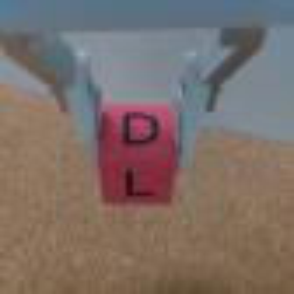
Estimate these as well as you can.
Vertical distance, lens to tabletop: 10 inches.
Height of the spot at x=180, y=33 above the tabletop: 4 inches.
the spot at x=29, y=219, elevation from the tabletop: 0 inches.
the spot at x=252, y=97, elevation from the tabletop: 2 inches.
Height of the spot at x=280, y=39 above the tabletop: 4 inches.
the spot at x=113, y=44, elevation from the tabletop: 3 inches.
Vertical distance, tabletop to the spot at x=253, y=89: 2 inches.
